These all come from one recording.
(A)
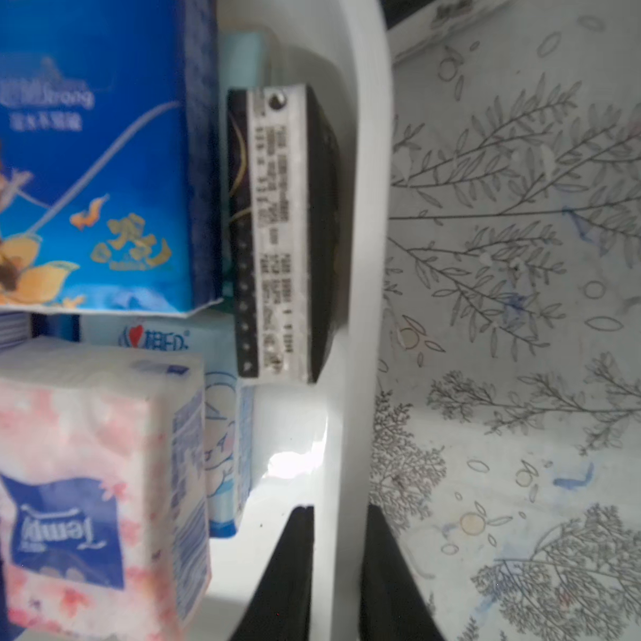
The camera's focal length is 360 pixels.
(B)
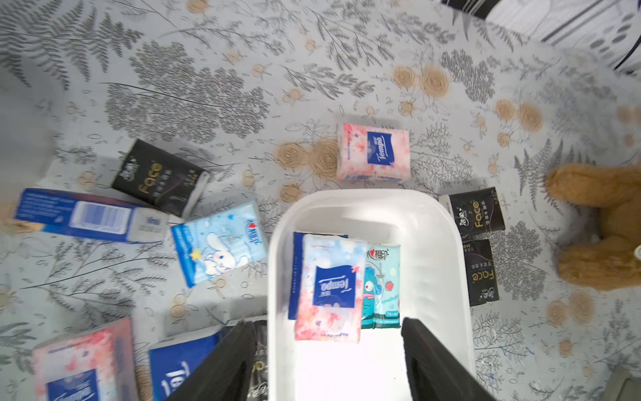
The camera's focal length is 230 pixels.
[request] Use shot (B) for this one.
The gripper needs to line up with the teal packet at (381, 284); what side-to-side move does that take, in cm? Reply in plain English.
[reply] That's 5.4 cm to the right.
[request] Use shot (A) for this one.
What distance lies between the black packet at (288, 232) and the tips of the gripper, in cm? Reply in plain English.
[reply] Close to 7.1 cm.
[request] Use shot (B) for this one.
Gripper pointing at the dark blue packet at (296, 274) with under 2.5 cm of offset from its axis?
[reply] Nope.
